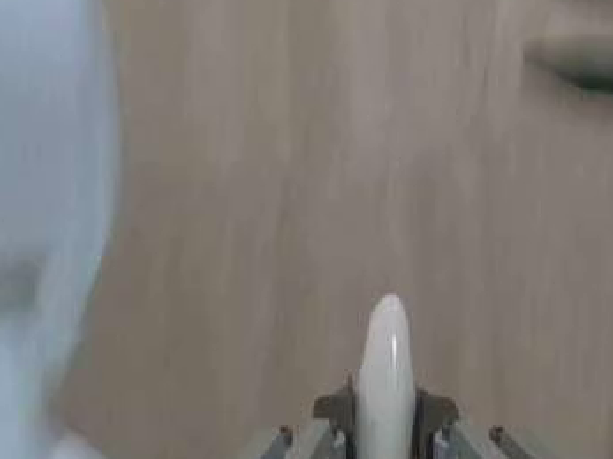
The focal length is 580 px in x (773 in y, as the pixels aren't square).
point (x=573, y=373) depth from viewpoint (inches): 17.8
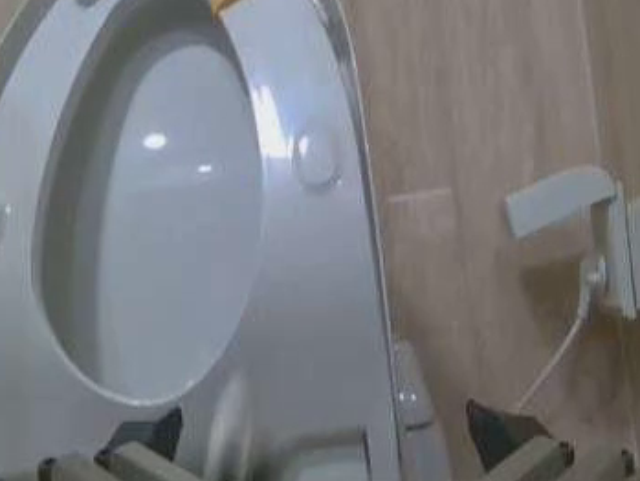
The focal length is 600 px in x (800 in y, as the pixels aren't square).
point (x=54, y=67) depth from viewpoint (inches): 21.9
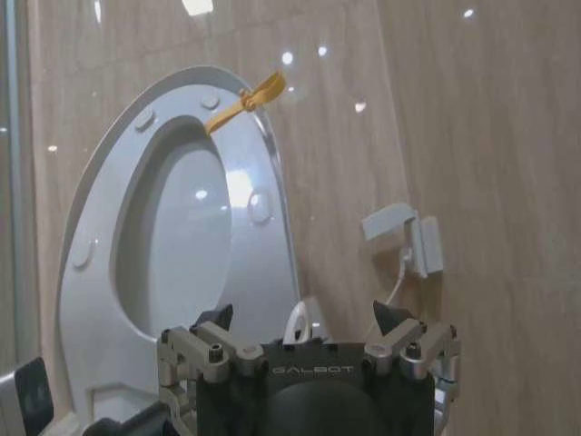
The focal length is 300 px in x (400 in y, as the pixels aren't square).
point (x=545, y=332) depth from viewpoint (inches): 12.0
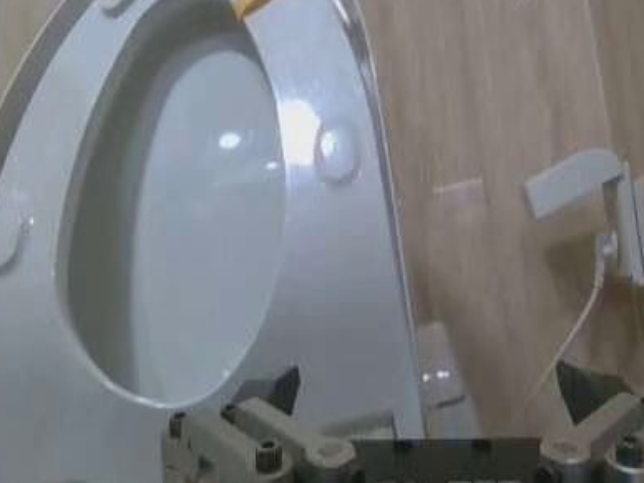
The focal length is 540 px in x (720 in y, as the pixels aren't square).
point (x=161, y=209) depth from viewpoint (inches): 21.3
